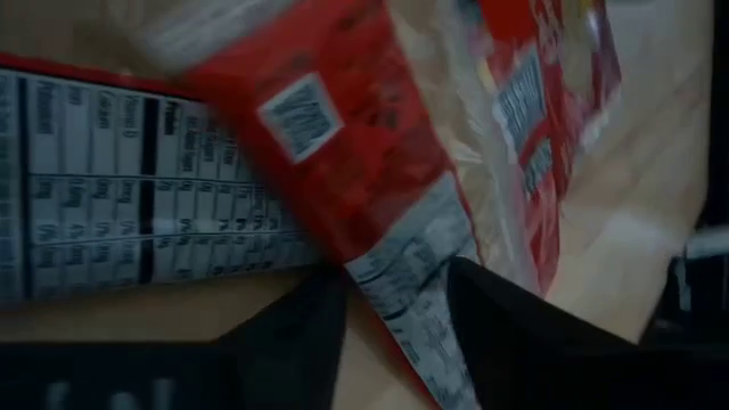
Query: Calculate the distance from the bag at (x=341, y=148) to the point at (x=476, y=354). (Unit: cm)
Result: 5.5
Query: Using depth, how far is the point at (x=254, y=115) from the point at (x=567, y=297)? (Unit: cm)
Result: 22.1
